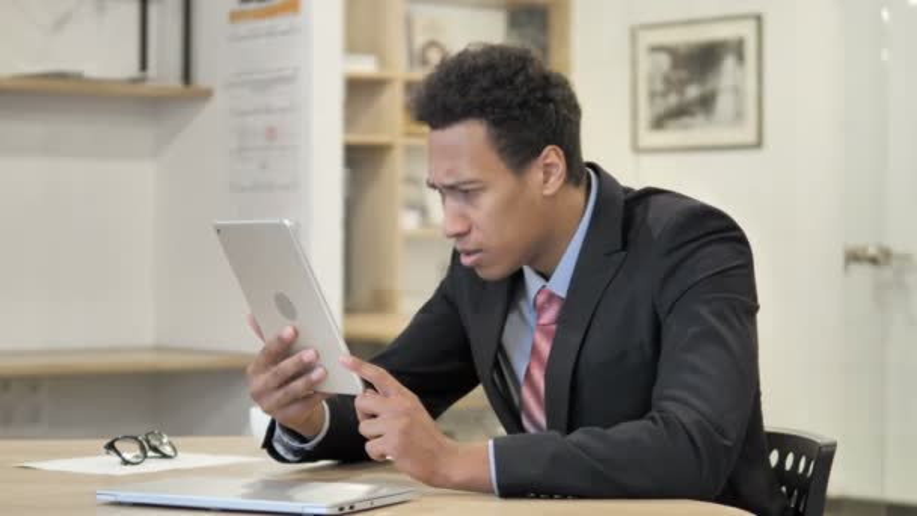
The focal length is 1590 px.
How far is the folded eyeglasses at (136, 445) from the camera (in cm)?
243.8
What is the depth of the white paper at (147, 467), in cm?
236.3
